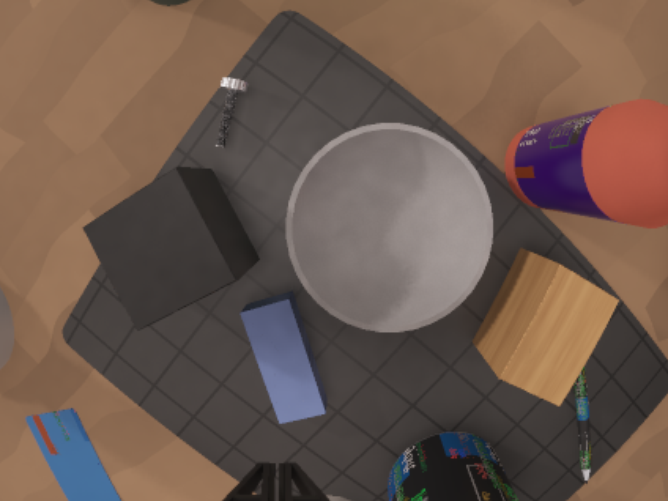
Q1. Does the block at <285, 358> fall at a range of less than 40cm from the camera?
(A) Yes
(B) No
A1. A

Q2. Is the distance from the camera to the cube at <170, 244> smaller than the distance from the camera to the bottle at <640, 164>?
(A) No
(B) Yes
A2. A

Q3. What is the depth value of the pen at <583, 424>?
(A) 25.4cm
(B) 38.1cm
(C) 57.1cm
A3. A

